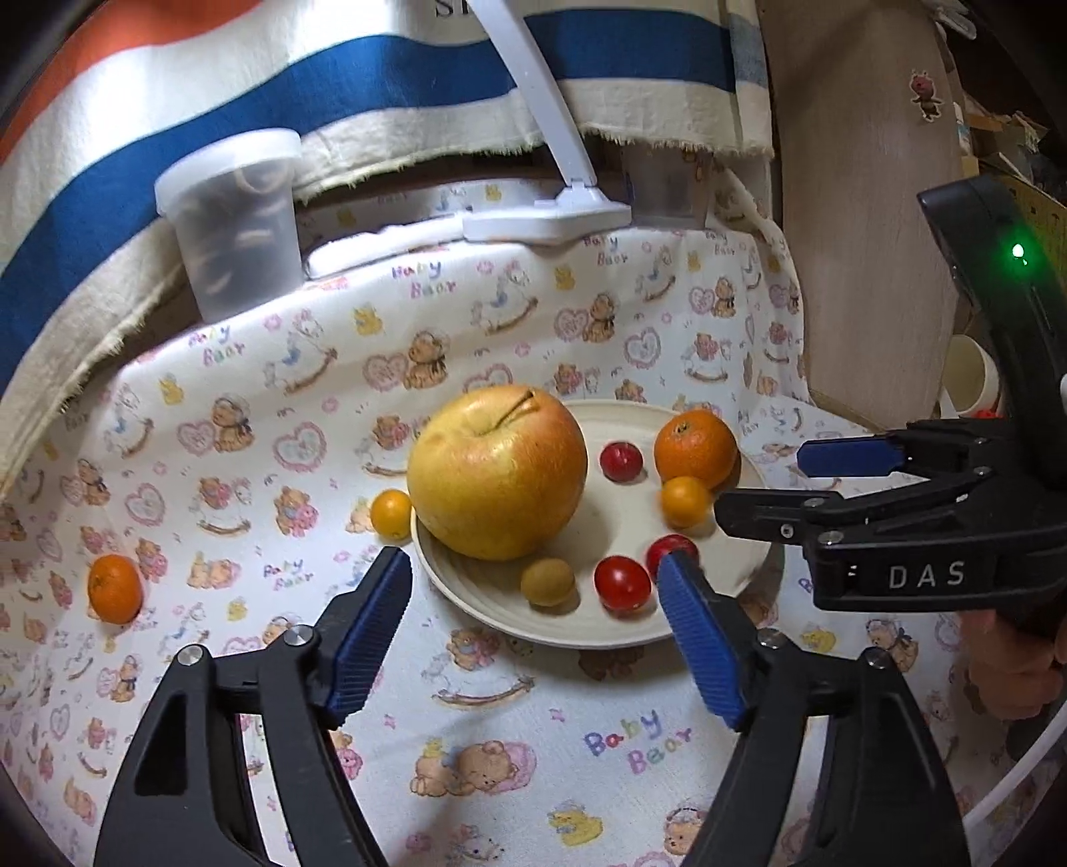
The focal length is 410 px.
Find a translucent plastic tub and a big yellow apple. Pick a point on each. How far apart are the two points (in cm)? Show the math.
Translucent plastic tub: at (227, 197), depth ≈ 14.7 cm
Big yellow apple: at (498, 467), depth ≈ 16.0 cm
Offset in the image plane ≈ 21.2 cm
Depth offset = 16.0 - 14.7 = 1.3 cm
Distance = sqrt(offset in the image plane^2 + depth offset^2) = sqrt(21.2^2 + 1.3^2) = 21.2 cm
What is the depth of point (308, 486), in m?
0.236
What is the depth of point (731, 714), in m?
0.055
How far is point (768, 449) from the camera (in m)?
0.310
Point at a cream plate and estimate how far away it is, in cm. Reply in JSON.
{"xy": [617, 519], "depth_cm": 21.8}
